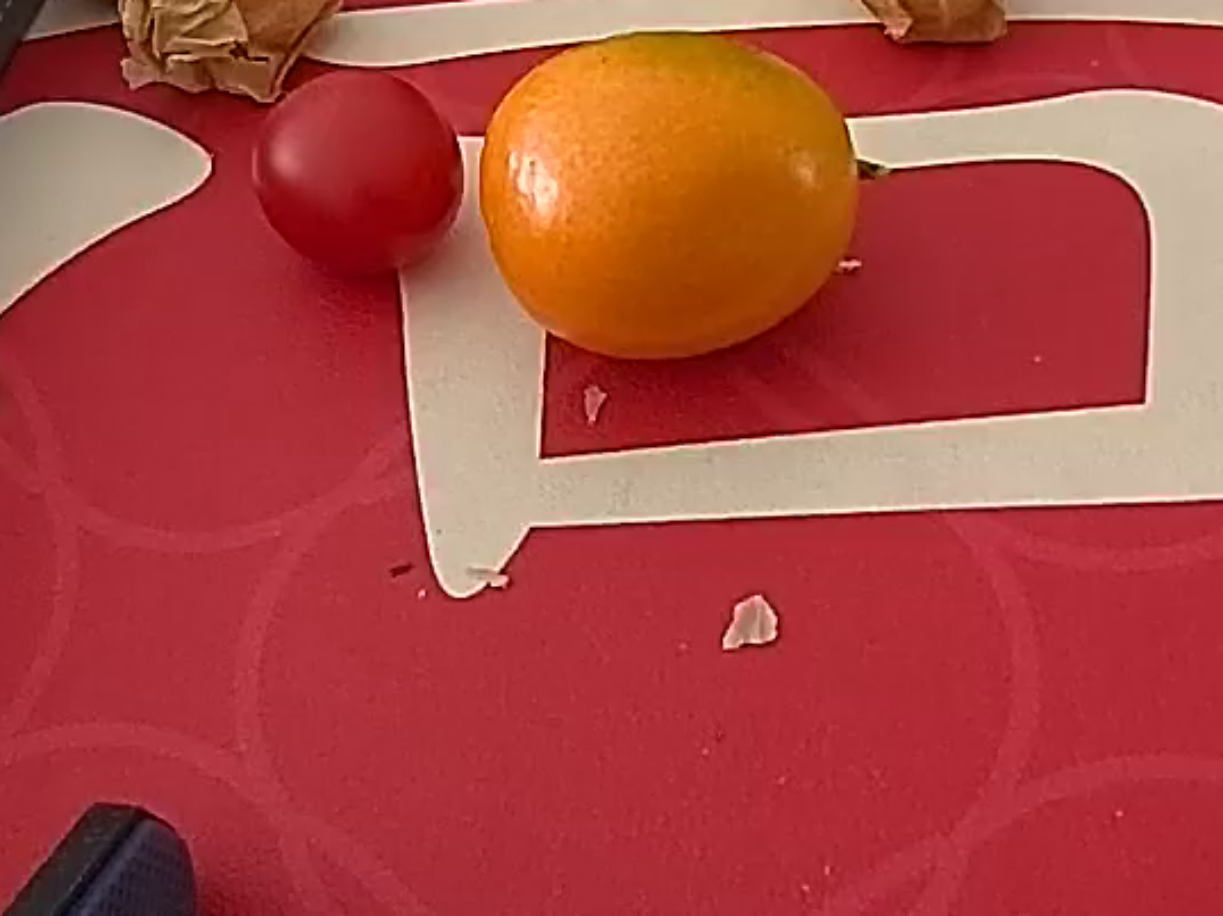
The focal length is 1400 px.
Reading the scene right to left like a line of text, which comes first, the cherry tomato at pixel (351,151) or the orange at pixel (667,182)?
the orange
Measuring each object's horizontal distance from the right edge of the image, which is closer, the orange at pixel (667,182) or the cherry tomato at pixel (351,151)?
the orange
